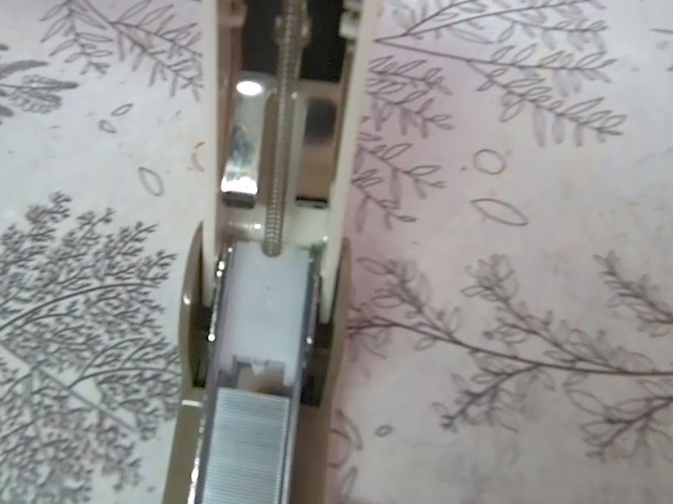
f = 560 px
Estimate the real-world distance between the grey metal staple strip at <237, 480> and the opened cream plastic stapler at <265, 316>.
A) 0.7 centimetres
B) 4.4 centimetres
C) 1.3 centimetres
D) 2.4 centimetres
D
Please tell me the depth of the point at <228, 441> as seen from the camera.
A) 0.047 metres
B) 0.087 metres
B
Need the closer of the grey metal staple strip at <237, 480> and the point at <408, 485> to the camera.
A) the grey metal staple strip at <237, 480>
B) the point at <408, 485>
A
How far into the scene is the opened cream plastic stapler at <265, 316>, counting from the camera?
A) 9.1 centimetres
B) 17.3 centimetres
A
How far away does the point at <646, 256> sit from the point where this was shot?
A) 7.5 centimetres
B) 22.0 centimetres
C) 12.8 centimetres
C
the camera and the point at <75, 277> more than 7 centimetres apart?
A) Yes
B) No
A
